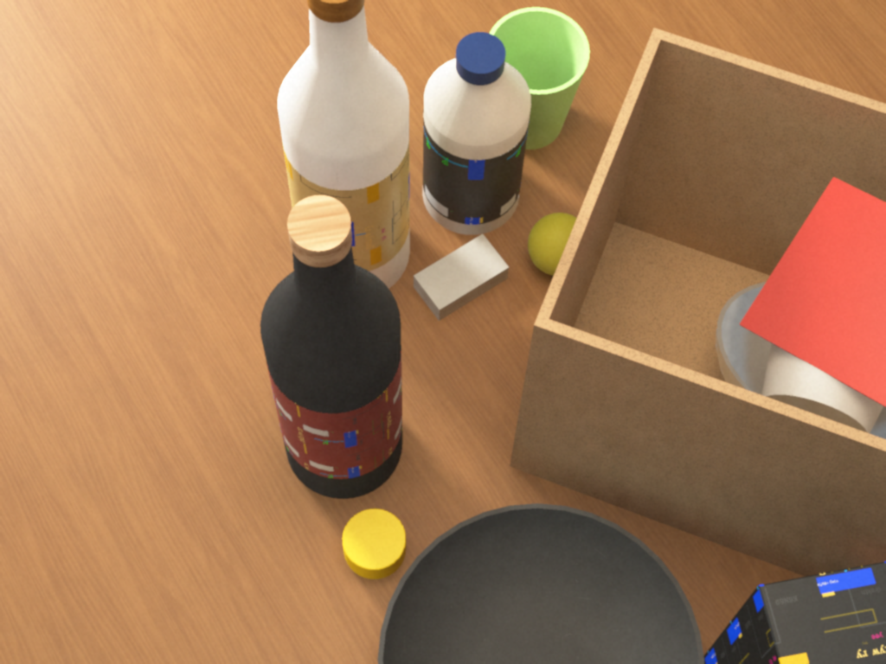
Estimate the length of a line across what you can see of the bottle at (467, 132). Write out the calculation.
True span ≈ 6.5 cm
Endpoints: (423, 131), (526, 135)
Span in pixels = √((526 − 423)² + (135 − 131)²) = 103 px
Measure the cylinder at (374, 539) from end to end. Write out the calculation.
True span ≈ 4.3 cm
Endpoints: (374, 508), (374, 578)
Span in pixels = 578 − 508 = 70 px
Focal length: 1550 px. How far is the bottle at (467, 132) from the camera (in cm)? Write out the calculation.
Depth = focal length × true span / span in pixels = 1550 × 6.5 / 103 = 97.8 cm
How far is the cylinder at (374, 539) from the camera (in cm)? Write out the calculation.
Depth = focal length × true span / span in pixels = 1550 × 4.3 / 70 = 95.2 cm
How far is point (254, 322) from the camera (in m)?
1.044
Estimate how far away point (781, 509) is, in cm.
89.7
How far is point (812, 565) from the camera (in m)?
0.957
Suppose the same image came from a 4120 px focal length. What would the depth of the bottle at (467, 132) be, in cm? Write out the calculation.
Depth = focal length × true span / span in pixels = 4120 × 6.5 / 103 = 260.0 cm
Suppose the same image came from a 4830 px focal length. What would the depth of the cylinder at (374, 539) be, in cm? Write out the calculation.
Depth = focal length × true span / span in pixels = 4830 × 4.3 / 70 = 296.7 cm
